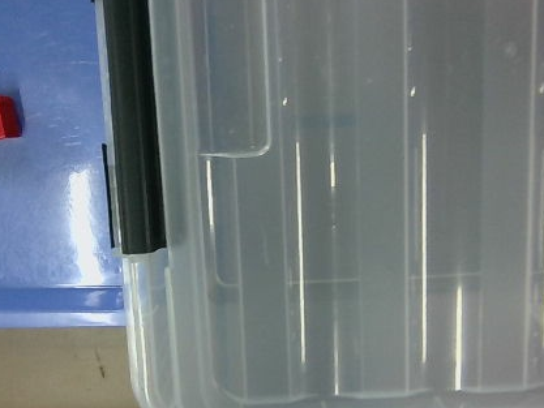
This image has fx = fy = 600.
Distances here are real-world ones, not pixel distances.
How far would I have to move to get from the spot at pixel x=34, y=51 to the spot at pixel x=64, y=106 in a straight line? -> 4.5 centimetres
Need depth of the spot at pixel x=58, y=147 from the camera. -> 45.4 centimetres
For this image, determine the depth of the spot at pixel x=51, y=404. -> 48.3 centimetres
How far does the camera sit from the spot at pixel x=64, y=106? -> 45.0 centimetres
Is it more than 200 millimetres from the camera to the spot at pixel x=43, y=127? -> Yes
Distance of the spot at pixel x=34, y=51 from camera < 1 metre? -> Yes
